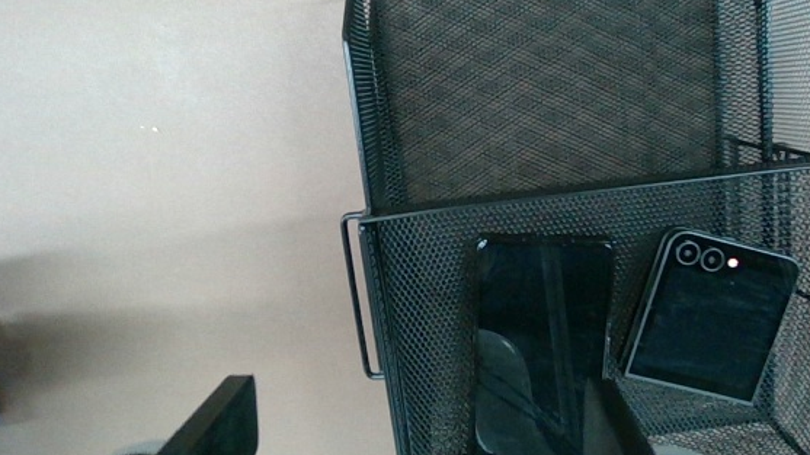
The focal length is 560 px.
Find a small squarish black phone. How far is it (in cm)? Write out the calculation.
Position in the image: (716, 294)
Edges: (686, 389), (735, 241)
Size in the image = √((735 - 686)² + (389 - 241)²) = 156 px
True size ≈ 8.1 cm
Depth = focal length × true size / size in the image = 560 × 8.1 / 156 = 29.1 cm
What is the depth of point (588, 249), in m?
0.286
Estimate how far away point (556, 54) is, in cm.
39.7
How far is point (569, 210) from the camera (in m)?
0.289
